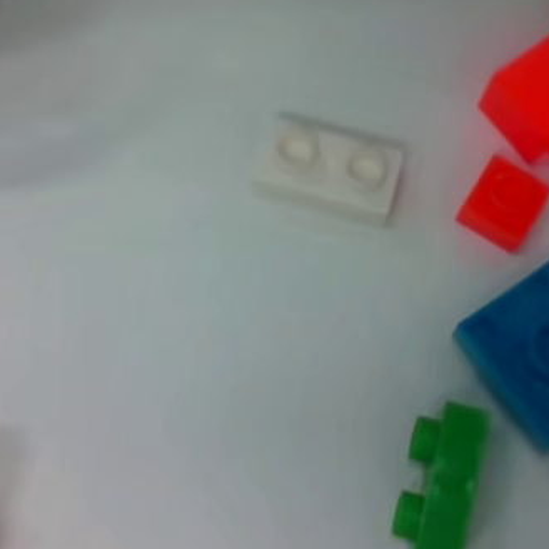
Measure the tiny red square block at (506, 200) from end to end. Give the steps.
Actual size ≈ 1.7 cm
Opposite edges: (485, 236), (525, 170)
Size in the image = √((525 - 485)² + (236 - 170)²) = 77 px
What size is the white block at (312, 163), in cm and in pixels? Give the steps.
Actual size ≈ 3.1 cm
Opposite edges: (263, 150), (396, 187)
Size in the image = √((396 - 263)² + (187 - 150)²) = 138 px
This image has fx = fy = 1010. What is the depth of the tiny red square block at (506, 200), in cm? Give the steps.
Depth = focal length · actual size / size in the image = 1010 · 1.7 / 77 = 22.3 cm
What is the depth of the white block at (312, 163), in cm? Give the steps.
Depth = focal length · actual size / size in the image = 1010 · 3.1 / 138 = 22.7 cm
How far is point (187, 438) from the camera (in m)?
0.213
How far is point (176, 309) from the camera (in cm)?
22.1
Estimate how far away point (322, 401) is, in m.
0.217
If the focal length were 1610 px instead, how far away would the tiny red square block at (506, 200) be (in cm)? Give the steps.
Depth = focal length · actual size / size in the image = 1610 · 1.7 / 77 = 35.5 cm
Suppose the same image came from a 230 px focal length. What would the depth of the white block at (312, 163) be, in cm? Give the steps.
Depth = focal length · actual size / size in the image = 230 · 3.1 / 138 = 5.2 cm
